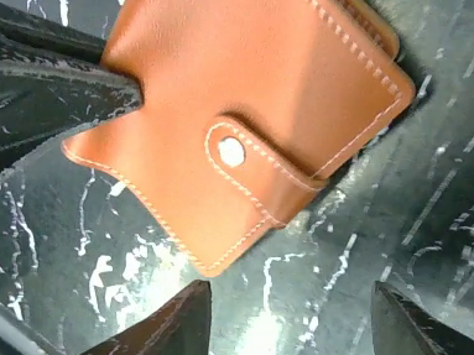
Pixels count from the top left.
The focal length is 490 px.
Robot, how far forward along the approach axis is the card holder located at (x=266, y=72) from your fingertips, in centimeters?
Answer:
4
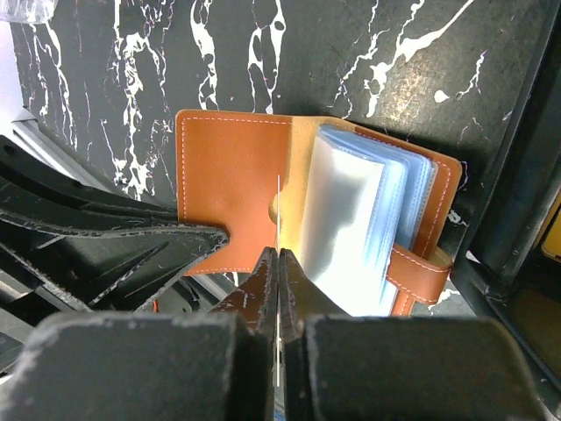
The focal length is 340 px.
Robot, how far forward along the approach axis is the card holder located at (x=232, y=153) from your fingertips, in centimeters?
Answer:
6
